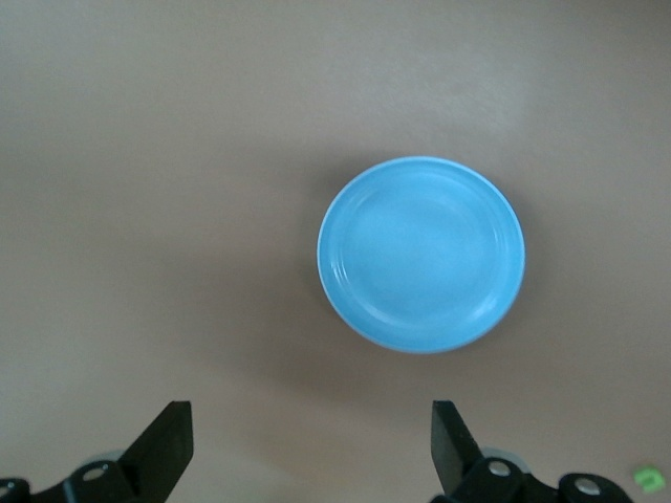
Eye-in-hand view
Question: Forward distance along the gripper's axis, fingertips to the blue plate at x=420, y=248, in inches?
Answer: 9.8 inches

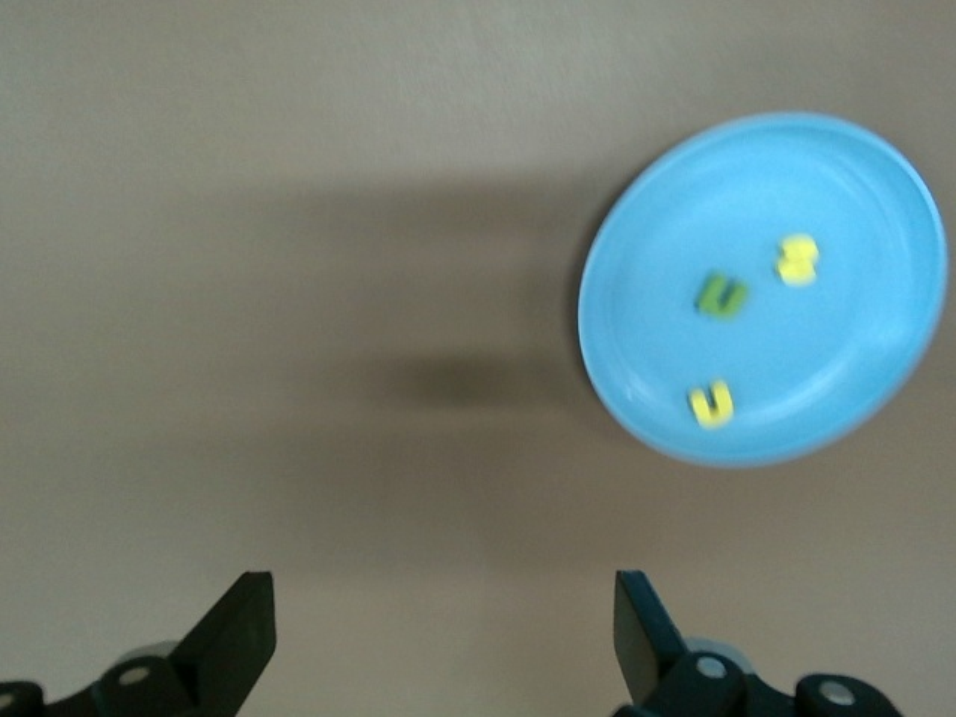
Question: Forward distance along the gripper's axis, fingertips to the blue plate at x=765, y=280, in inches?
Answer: 6.9 inches

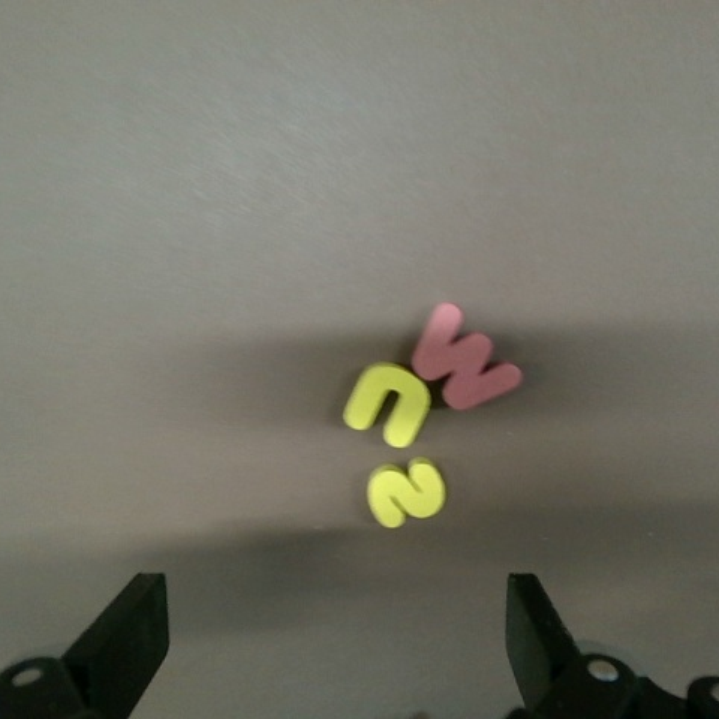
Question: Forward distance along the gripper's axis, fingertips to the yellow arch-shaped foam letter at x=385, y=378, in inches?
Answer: 1.1 inches

